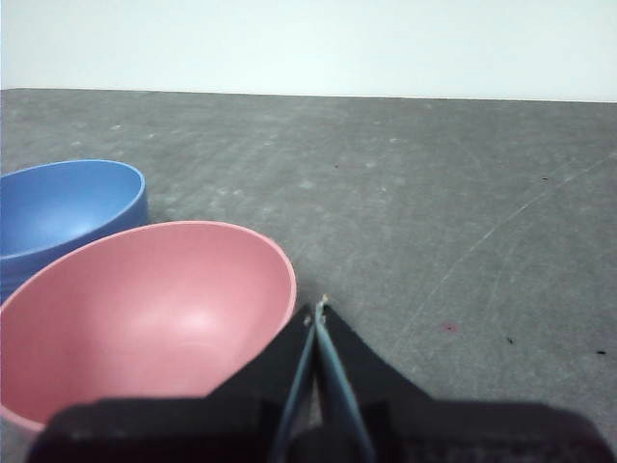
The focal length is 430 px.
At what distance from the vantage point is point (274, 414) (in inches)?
2.71

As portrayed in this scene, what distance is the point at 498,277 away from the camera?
334mm

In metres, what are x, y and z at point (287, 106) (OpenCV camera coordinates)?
(-0.048, -0.209, 0.736)

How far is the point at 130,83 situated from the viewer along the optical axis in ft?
2.838

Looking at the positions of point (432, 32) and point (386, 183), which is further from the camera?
point (432, 32)

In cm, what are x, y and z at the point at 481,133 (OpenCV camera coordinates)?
(22.2, -13.0, 58.5)

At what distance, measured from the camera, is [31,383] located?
205 mm

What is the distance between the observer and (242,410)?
0.184ft

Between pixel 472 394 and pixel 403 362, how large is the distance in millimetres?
43

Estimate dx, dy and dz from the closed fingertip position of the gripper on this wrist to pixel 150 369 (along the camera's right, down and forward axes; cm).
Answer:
(-9.6, 5.5, 12.0)

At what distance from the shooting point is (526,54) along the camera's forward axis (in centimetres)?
67.0

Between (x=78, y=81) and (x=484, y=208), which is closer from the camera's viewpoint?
(x=484, y=208)

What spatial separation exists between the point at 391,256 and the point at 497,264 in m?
0.083

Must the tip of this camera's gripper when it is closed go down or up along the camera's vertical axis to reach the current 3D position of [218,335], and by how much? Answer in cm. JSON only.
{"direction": "down", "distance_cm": 3.9}

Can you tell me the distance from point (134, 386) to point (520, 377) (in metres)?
0.222

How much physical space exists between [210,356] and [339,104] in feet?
1.824

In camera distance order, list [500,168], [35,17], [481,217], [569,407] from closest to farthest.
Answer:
[569,407] < [481,217] < [500,168] < [35,17]

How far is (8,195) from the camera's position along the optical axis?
1.170 ft

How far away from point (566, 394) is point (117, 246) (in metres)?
0.272

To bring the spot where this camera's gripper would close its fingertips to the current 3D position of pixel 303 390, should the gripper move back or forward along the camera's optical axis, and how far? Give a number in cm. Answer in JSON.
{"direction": "back", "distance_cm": 3.2}

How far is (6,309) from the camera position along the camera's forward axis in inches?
8.21

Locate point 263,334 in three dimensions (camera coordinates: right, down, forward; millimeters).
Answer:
(-30, 58, 244)

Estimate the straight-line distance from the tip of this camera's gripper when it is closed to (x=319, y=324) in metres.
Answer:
0.021

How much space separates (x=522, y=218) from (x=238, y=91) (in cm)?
59.0

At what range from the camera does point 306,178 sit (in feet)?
1.626

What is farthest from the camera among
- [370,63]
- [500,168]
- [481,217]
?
[370,63]
